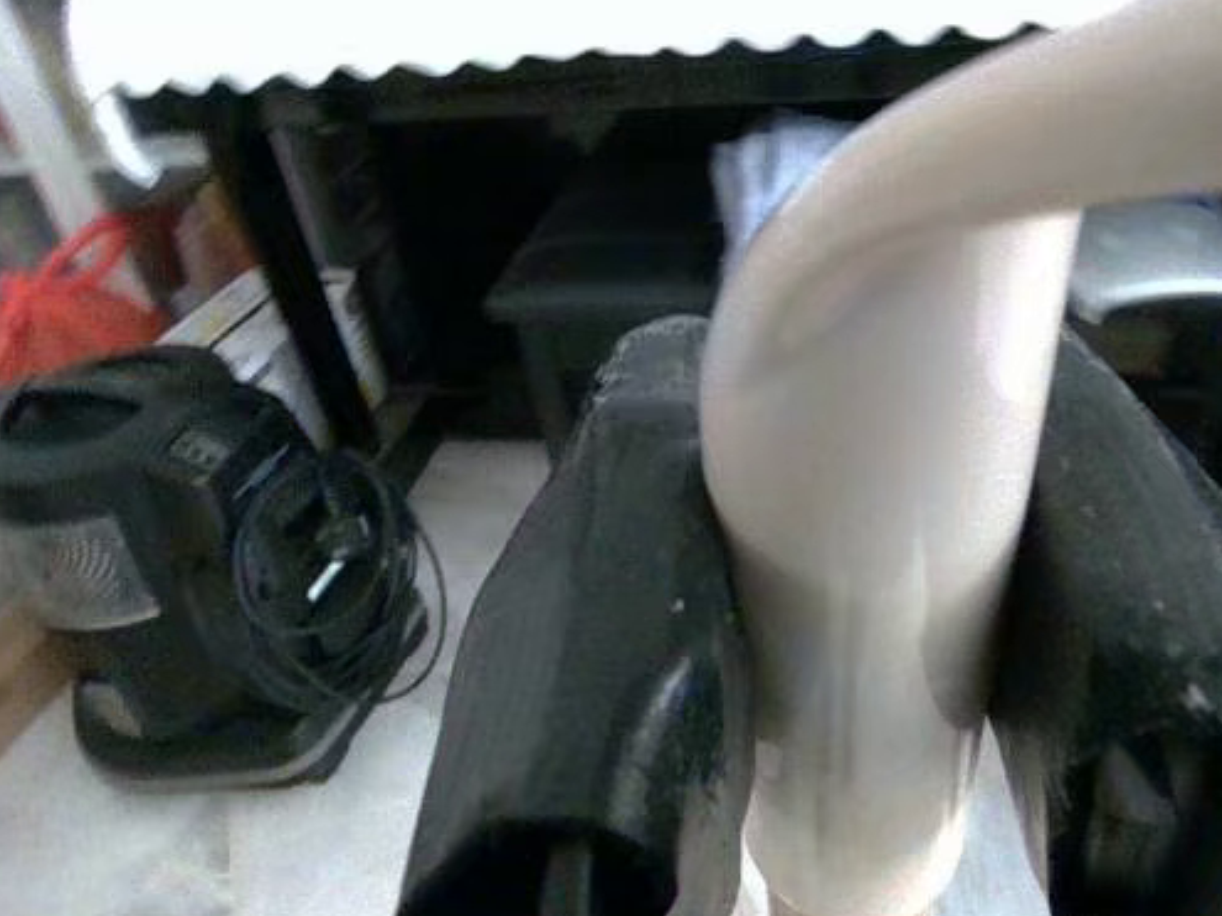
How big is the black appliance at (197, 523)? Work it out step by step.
Actual span ≈ 44.1 cm
Opposite edges: (123, 356), (312, 780)
Span in the image = √((312 − 123)² + (780 − 356)²) = 464 px
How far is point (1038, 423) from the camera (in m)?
0.062
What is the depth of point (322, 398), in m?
1.166
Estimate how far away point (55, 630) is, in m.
0.911
